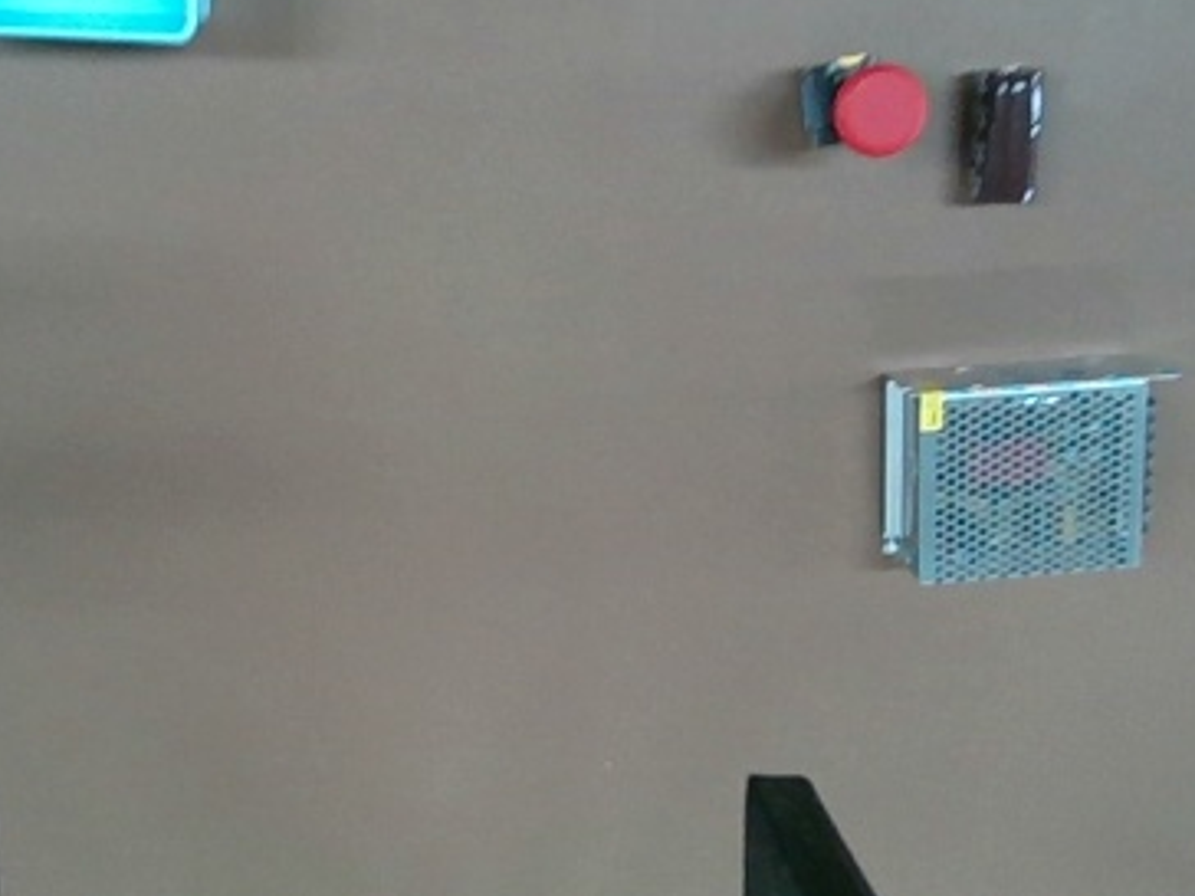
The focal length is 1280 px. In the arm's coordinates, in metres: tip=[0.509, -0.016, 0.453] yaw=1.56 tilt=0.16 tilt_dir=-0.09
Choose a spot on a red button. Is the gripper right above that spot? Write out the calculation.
Red button: pixel (881, 106)
Spot straight below the gripper: (446, 220)
Gap right in the picture ≈ 0.183 m
Gap up in the picture ≈ 0.056 m
Picture right, in the arm's axes = (cos(yaw), sin(yaw)) = (cos(1.56), sin(1.56)) = (0.011, 1.000)
Picture up, in the arm's axes = (-sin(yaw), cos(yaw)) = (-1.000, 0.011)
Move = gap right × picture right + gap up × picture up = 0.183 × (0.011, 1.000) + 0.056 × (-1.000, 0.011) = (-0.054, 0.184) m
New position = tip + move = (0.509, -0.016) + (-0.054, 0.184) = (0.455, 0.168) m
Length of the move = √((-0.054)² + 0.184²) = 0.192 m
Lined up (within 0.02 m)? 0.192 ≥ 0.02, so no
